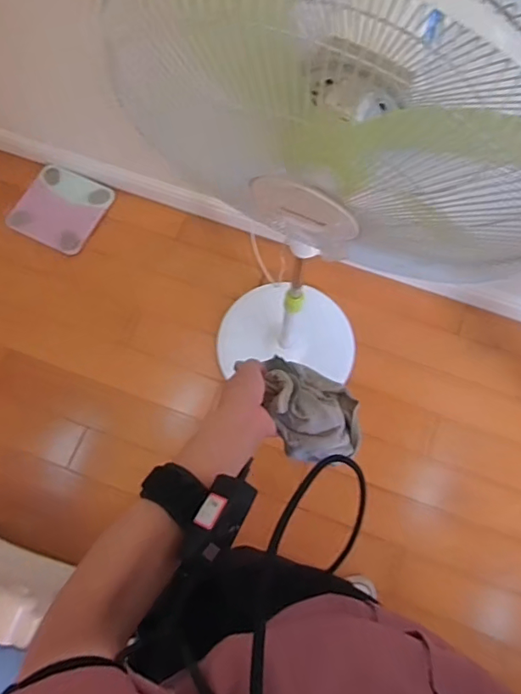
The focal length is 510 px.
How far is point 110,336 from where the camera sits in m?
1.60

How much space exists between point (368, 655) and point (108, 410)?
135.4cm

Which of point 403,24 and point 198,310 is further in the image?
point 198,310

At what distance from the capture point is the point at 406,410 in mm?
1502

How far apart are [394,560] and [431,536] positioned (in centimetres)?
13.0

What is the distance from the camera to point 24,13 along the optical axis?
1.48 metres

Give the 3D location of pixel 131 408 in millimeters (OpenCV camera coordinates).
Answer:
(-389, 185, 1527)

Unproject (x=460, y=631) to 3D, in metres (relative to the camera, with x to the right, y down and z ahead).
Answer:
(0.587, 0.836, 1.492)

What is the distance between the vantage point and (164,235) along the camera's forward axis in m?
1.63

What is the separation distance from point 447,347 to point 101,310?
3.544 ft

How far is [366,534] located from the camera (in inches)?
58.75

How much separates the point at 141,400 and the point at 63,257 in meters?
0.55

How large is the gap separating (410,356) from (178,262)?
30.35 inches

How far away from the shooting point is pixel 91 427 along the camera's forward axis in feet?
4.98

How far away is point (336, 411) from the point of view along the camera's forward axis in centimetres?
52.1

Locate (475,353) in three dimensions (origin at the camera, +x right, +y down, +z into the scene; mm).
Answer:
(665, 20, 1569)

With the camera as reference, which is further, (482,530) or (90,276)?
(90,276)

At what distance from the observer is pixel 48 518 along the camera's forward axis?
1454mm

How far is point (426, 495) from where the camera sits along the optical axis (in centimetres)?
153.2

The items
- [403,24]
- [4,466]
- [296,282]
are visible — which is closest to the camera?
[403,24]

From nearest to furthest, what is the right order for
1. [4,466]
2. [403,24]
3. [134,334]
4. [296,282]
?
[403,24]
[296,282]
[4,466]
[134,334]

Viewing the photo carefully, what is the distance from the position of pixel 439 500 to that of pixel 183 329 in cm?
93.2

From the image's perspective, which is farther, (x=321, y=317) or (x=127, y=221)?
(x=127, y=221)
